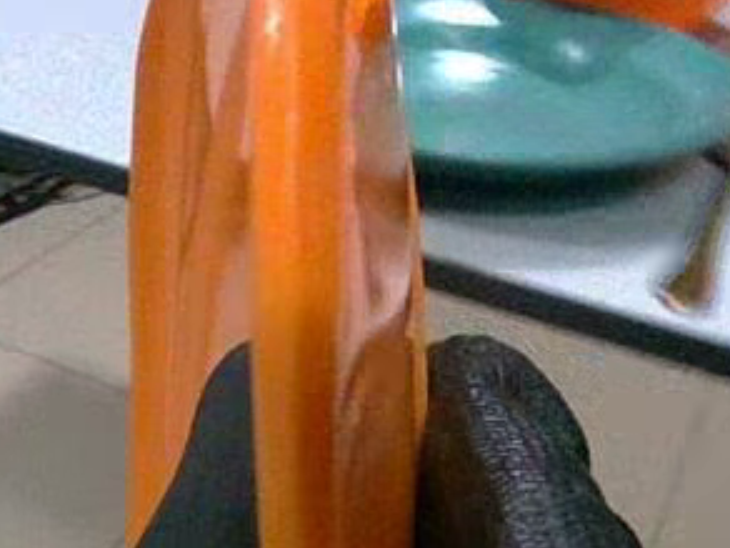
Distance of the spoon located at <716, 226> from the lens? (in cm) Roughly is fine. Approx. 41 cm.
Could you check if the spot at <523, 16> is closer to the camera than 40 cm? Nope.
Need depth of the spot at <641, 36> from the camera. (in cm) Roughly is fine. Approx. 52 cm.
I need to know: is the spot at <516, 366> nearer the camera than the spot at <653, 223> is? Yep.
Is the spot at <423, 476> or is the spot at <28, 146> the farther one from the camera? The spot at <28, 146>.
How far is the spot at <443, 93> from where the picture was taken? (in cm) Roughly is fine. Approx. 50 cm.
